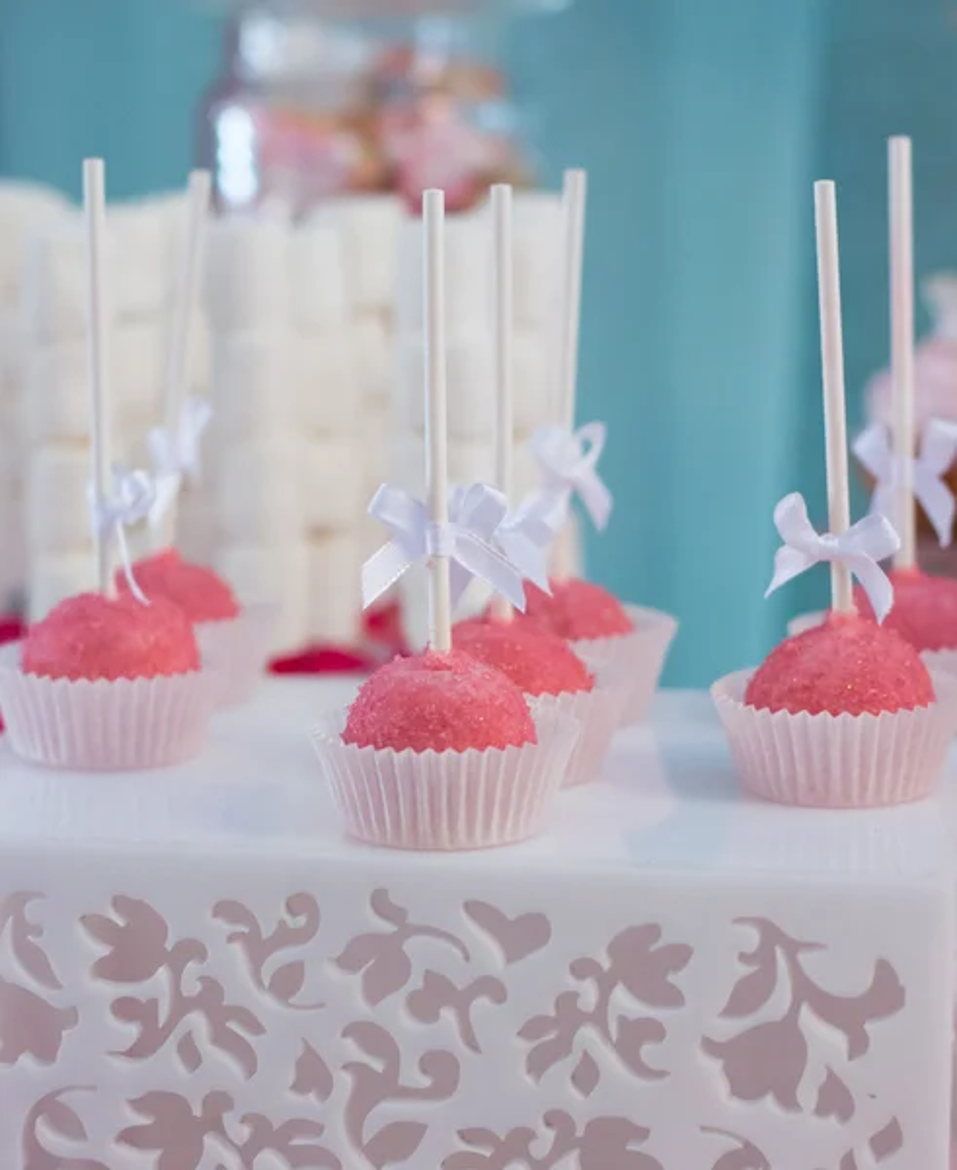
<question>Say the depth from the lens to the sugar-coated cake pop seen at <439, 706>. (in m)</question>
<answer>0.553</answer>
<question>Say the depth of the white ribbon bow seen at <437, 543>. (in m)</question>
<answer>0.561</answer>
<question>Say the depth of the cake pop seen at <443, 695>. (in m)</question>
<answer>0.554</answer>
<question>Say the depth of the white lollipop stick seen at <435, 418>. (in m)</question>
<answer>0.557</answer>
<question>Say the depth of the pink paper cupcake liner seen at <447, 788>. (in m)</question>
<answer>0.549</answer>
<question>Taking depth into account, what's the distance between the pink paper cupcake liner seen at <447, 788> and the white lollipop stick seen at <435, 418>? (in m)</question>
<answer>0.068</answer>
